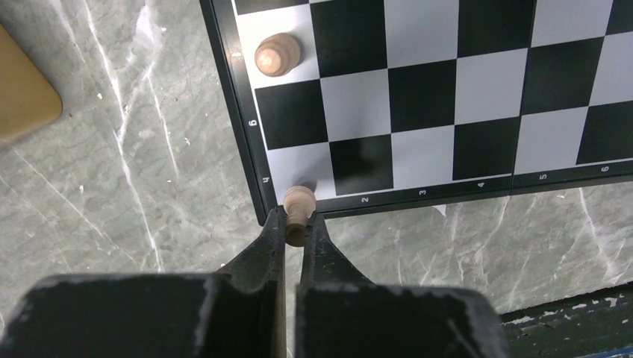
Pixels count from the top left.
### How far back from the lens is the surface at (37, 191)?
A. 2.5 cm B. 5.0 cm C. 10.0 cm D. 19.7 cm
D. 19.7 cm

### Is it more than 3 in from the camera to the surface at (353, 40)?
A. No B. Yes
B. Yes

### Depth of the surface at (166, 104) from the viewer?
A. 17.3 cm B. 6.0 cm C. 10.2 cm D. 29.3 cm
A. 17.3 cm

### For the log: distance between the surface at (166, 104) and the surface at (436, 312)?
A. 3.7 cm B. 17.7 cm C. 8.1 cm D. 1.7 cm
B. 17.7 cm

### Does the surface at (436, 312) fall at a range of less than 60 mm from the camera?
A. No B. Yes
B. Yes

